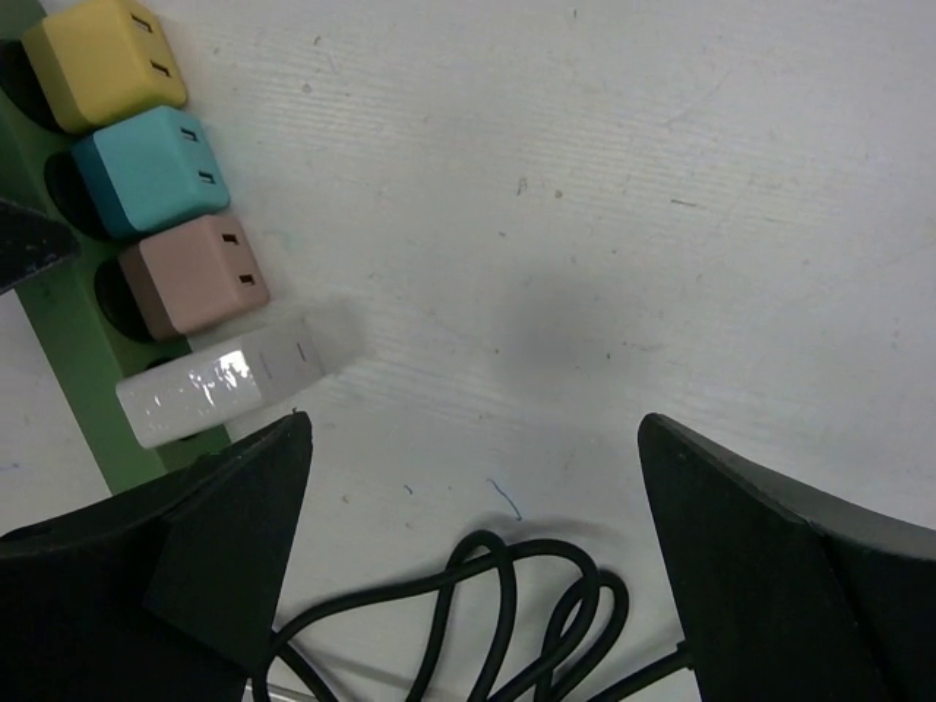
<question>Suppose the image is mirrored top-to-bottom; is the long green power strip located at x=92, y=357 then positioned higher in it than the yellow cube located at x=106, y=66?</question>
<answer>Yes.</answer>
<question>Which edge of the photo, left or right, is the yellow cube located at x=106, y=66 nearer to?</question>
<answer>Left.</answer>
